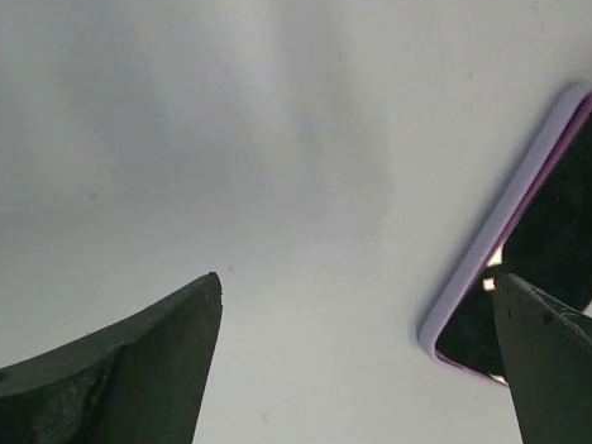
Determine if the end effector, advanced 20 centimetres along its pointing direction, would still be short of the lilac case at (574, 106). no
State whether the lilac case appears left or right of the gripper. Hmm, right.
